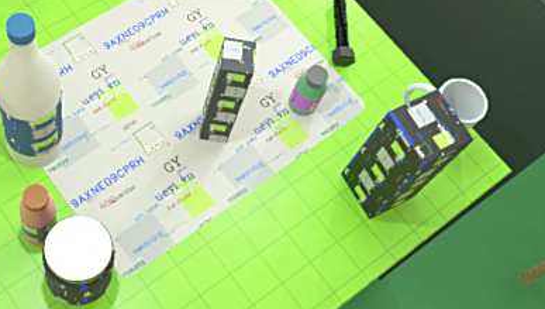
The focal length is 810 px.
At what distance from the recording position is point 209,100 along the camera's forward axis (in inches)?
41.49

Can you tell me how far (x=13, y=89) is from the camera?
88.4 centimetres

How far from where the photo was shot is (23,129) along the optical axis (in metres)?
0.954

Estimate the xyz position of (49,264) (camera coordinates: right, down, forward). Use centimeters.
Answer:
(-25.2, 12.5, 91.1)

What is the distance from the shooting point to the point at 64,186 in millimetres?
1066

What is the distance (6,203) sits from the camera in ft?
3.415

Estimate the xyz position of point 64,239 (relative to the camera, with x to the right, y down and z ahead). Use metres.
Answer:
(-0.240, 0.098, 0.925)

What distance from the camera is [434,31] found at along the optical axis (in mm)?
1412

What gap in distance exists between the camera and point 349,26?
1.263 metres

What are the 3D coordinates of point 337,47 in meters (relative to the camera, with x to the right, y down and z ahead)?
(0.096, -0.159, 1.223)

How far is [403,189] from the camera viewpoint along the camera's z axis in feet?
3.460

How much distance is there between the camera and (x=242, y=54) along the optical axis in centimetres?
96.7
